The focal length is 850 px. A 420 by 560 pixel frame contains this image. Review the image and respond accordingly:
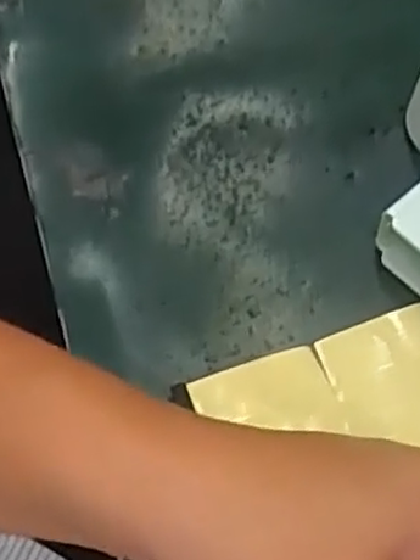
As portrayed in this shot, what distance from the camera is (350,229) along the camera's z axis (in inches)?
13.13

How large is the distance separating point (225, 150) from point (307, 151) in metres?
0.033

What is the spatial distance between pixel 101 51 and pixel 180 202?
3.03 inches

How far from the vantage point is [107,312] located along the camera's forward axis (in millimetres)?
320

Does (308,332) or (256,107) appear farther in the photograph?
(256,107)

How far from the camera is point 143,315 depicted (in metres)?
0.321

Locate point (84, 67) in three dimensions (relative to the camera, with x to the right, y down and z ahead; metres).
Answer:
(-0.050, -0.086, 0.367)

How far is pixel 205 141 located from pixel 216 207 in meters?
0.028

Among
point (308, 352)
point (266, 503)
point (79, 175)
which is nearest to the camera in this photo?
point (266, 503)

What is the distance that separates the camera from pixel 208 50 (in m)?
0.371

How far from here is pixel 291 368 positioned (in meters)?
0.309

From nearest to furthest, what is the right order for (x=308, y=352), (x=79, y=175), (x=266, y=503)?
(x=266, y=503)
(x=308, y=352)
(x=79, y=175)

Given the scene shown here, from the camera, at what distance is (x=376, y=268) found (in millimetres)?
328

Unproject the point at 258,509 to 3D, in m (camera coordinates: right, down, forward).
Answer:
(0.012, 0.058, 0.210)

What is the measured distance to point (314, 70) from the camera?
0.371 m

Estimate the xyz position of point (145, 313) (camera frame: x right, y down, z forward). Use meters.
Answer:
(-0.024, 0.013, 0.322)

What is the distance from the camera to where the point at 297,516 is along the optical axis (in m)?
0.208

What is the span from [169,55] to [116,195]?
68 mm

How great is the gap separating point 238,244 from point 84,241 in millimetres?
59

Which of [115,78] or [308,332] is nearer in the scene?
[308,332]

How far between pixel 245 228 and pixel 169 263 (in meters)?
0.033

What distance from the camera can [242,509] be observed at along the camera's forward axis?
21.0cm

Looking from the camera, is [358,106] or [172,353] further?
[358,106]
